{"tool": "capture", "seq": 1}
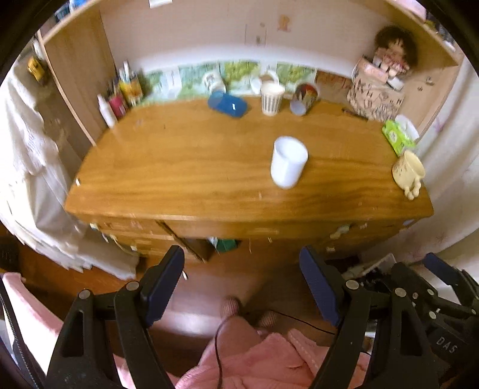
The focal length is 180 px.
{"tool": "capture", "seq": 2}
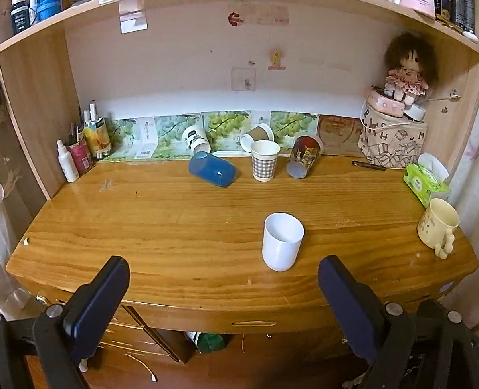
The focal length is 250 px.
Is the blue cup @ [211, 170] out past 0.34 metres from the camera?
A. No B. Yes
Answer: B
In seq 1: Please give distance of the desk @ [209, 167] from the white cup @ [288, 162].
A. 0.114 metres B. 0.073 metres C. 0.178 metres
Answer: C
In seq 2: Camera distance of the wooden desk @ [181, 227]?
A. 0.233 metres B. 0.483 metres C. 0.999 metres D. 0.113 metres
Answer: B
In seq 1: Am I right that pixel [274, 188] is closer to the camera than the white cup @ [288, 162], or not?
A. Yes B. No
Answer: B
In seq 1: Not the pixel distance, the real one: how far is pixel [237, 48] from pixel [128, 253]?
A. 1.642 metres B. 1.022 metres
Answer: B
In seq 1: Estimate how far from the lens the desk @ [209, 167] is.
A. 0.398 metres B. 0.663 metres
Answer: A
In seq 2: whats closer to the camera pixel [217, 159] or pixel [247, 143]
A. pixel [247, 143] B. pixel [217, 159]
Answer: B
